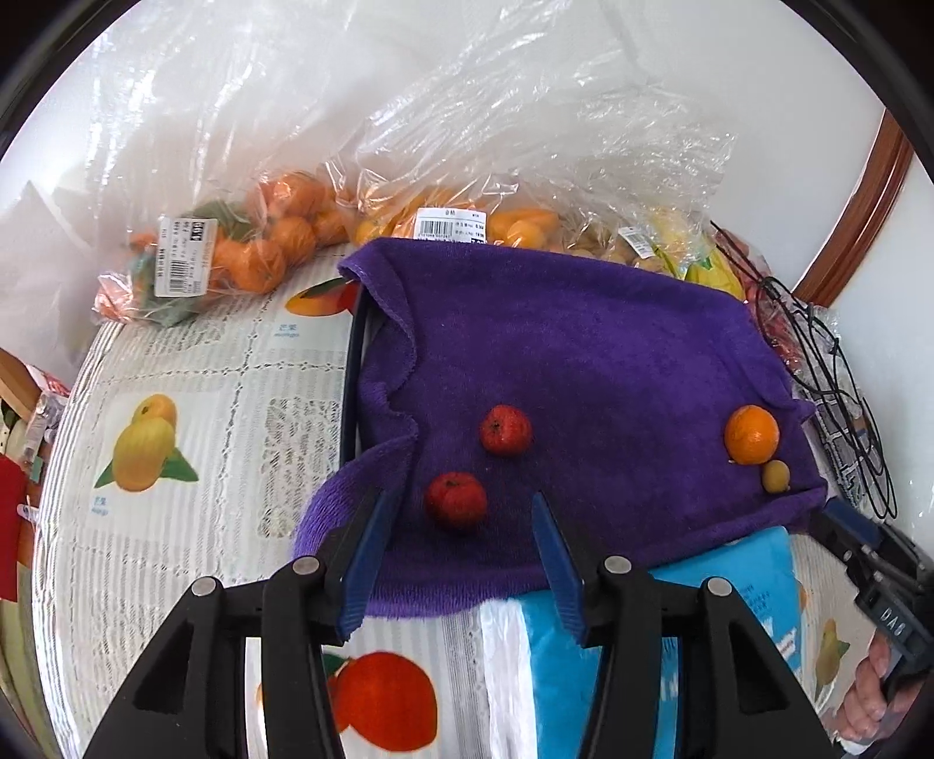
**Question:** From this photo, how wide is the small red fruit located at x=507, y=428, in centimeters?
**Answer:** 2.5 cm.

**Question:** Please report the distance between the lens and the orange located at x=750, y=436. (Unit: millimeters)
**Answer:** 183 mm.

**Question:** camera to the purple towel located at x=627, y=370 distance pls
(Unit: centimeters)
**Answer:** 23.2 cm.

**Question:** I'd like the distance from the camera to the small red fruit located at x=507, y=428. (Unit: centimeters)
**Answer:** 16.9 cm.

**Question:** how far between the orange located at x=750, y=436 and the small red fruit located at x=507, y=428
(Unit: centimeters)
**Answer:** 17.2 cm.

